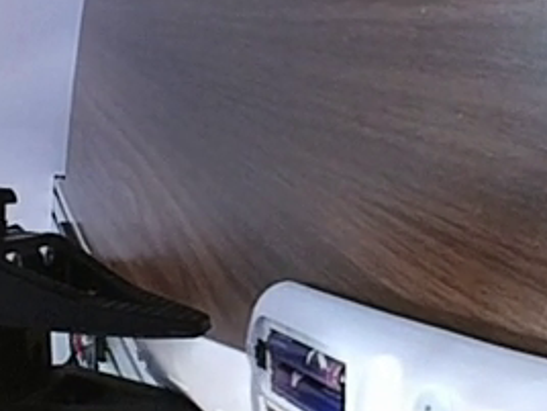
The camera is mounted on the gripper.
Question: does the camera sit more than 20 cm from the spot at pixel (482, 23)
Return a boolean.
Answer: false

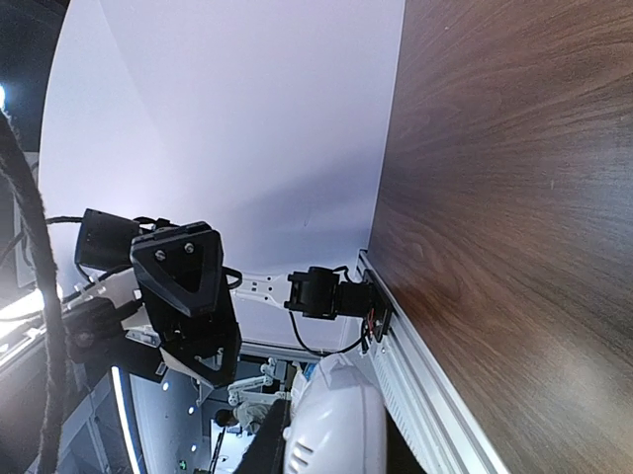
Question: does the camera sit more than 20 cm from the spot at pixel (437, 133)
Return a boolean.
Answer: true

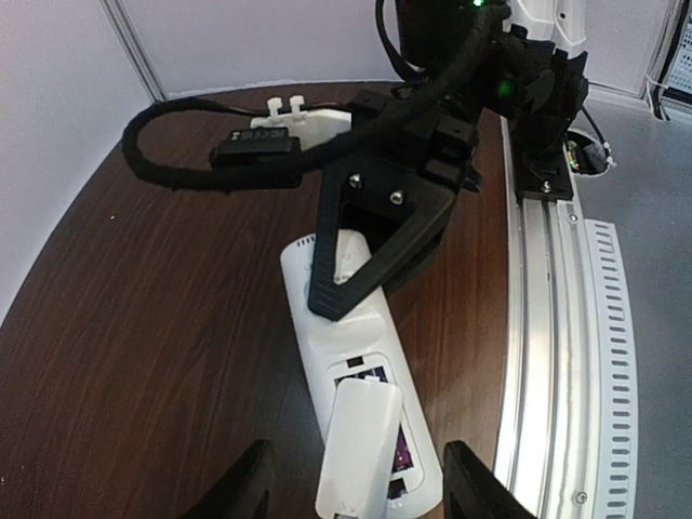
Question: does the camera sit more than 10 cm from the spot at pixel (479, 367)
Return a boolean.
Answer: true

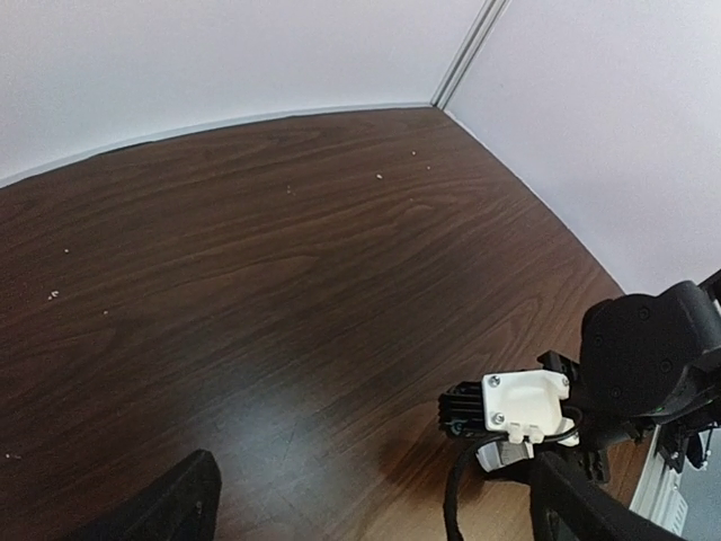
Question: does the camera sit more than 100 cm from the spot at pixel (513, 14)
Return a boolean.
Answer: false

